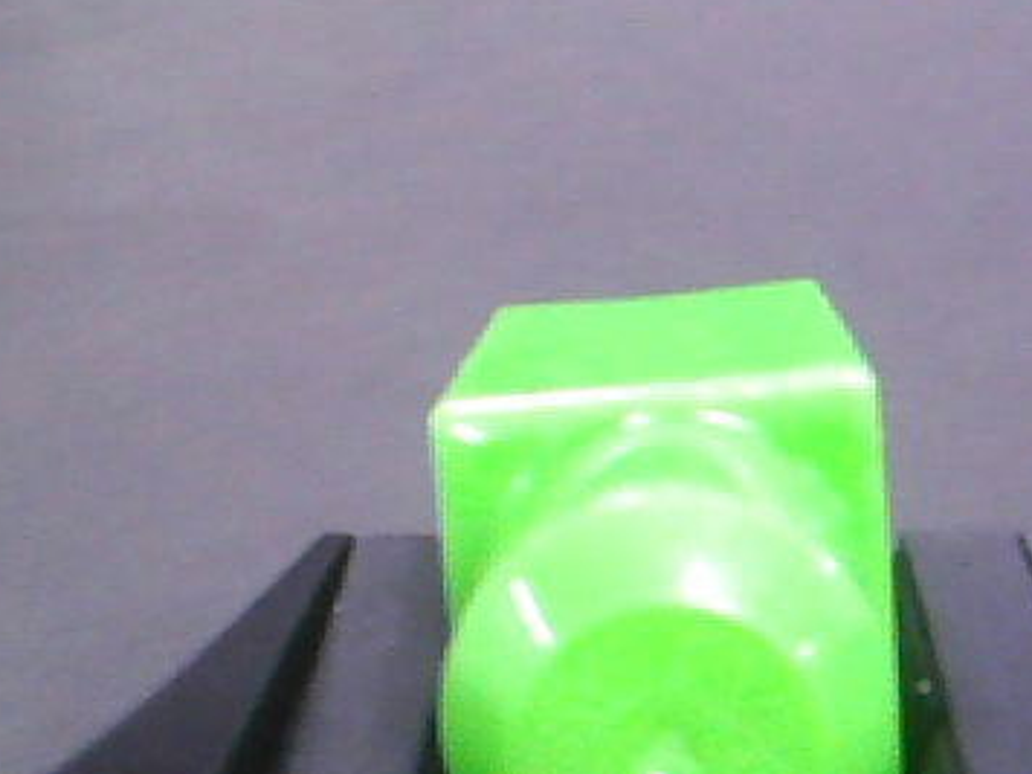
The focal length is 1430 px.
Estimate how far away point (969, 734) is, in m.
0.09
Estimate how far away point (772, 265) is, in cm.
66.3
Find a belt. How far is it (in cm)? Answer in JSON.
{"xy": [636, 21], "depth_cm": 81.9}
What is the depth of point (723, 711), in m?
0.09
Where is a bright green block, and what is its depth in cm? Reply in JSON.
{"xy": [665, 427], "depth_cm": 10.1}
